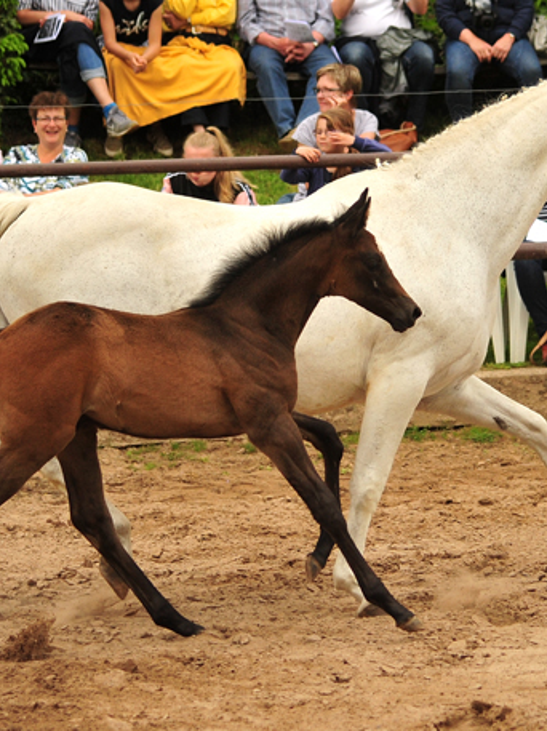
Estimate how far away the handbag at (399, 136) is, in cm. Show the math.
Endpoints: (379, 136), (417, 136)
Physical size ≈ 24.9 cm
Apparent size = 417 - 379 = 38 px
Focal length ≈ 2480 px
Depth = focal length × physical size / apparent size = 2480 × 24.9 / 38 = 1625.1 cm
